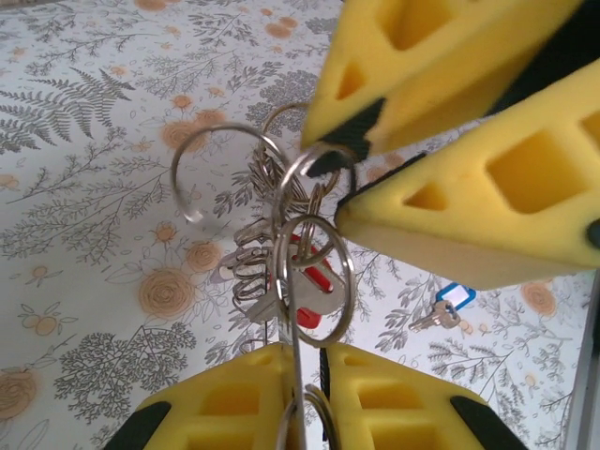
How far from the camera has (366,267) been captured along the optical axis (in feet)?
1.108

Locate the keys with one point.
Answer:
(314,277)

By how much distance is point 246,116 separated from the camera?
41.6 cm

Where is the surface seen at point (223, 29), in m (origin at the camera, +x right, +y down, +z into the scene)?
(-0.113, -0.277, 0.513)

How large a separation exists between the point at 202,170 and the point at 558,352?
37.9cm

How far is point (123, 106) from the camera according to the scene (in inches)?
14.76

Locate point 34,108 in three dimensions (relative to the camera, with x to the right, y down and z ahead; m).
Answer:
(-0.255, -0.111, 0.343)

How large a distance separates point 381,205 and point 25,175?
0.344 meters

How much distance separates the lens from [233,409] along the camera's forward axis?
0.073m

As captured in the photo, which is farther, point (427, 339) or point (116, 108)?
point (116, 108)

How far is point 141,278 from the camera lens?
27.6 cm

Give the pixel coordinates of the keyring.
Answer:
(293, 328)

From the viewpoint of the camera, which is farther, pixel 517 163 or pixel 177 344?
pixel 177 344

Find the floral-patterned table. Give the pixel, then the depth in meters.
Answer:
(84,262), 0.271 meters

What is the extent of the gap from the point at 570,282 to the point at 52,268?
0.497 metres

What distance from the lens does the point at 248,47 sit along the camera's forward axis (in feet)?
1.649

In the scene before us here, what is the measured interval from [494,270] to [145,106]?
40.2cm

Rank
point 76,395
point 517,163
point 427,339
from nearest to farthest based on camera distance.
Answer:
point 517,163, point 76,395, point 427,339

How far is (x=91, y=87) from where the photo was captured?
14.91 inches

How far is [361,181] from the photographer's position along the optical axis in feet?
1.322
